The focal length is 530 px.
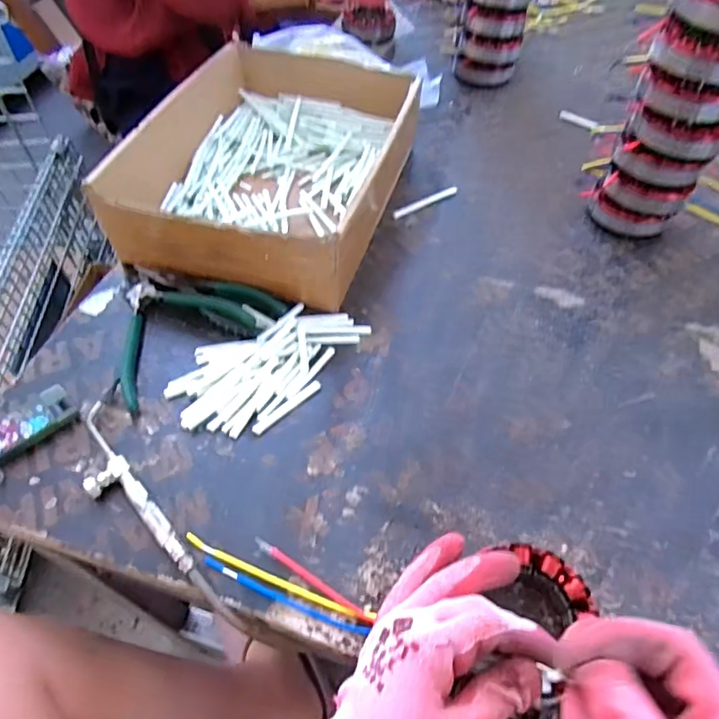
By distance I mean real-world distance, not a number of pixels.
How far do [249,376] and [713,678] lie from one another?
343 mm

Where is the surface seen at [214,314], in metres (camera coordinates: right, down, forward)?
(-0.132, -0.041, 0.483)

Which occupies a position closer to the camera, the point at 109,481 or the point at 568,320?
the point at 109,481

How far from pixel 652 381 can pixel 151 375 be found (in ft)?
1.403

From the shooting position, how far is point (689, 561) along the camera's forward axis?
366 millimetres

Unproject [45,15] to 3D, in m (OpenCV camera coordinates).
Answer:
(-0.575, -0.628, 0.972)

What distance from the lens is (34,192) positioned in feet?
2.988

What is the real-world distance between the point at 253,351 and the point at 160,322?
10.1cm

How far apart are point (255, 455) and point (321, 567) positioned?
0.331 feet

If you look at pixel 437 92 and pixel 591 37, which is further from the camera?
pixel 591 37

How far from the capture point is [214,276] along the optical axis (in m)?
0.505

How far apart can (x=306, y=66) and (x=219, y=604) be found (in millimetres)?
627

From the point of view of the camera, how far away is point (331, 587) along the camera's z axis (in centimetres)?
35.1

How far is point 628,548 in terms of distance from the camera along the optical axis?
0.372 meters

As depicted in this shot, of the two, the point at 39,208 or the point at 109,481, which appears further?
the point at 39,208

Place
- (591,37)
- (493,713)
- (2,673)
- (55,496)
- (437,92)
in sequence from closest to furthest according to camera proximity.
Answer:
(493,713) → (2,673) → (55,496) → (437,92) → (591,37)

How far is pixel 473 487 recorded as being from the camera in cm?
39.8

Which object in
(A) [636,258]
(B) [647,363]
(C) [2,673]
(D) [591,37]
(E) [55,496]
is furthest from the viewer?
(D) [591,37]

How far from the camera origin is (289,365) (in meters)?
0.449

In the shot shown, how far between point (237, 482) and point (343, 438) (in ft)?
0.289

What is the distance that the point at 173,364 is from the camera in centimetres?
45.9

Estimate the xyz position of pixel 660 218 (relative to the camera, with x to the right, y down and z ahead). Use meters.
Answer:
(0.312, -0.146, 0.555)

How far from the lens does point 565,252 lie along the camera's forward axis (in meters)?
0.566
